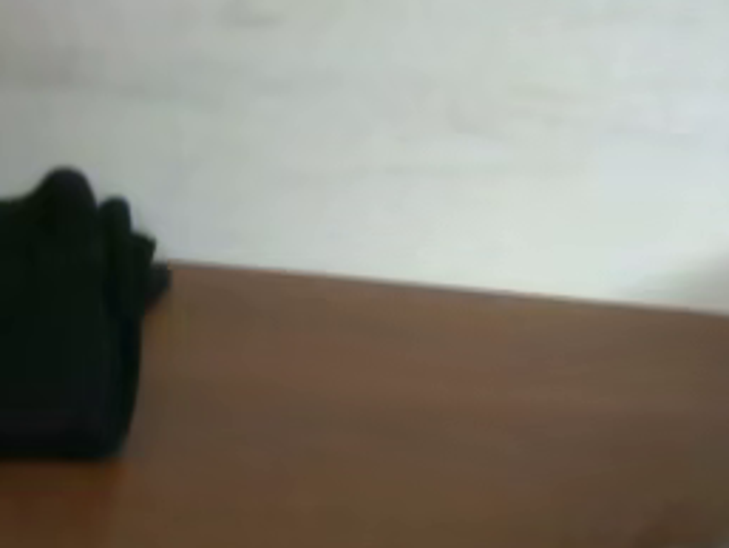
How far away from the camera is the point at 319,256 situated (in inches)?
25.74

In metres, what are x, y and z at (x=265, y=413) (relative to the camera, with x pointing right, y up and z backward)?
(-0.053, -0.074, -0.488)

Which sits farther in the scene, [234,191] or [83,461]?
[234,191]

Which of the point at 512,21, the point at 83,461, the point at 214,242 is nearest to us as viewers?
the point at 83,461

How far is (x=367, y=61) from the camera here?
1.958 ft

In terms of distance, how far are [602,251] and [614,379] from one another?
122 mm

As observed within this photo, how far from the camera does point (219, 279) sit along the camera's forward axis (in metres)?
0.630

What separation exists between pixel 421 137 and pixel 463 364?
0.517 feet

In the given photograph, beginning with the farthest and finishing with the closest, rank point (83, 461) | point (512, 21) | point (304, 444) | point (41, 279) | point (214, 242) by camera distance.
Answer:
1. point (214, 242)
2. point (512, 21)
3. point (41, 279)
4. point (304, 444)
5. point (83, 461)

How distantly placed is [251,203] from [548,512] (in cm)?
30.2

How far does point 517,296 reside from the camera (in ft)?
2.172

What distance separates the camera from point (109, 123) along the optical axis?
60.8cm

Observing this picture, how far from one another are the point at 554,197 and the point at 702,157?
0.335ft

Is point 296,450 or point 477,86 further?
point 477,86

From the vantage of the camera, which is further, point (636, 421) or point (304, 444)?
point (636, 421)

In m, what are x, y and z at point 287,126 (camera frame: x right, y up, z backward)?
(-0.052, 0.098, -0.613)

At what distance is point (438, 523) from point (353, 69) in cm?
30.6

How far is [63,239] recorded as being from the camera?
55.7cm

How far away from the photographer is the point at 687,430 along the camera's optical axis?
1.740ft

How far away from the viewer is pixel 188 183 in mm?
628

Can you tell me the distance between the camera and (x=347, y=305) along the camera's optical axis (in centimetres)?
61.8

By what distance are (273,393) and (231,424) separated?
3.9cm

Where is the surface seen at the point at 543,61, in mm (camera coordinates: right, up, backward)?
(115, 137, -602)
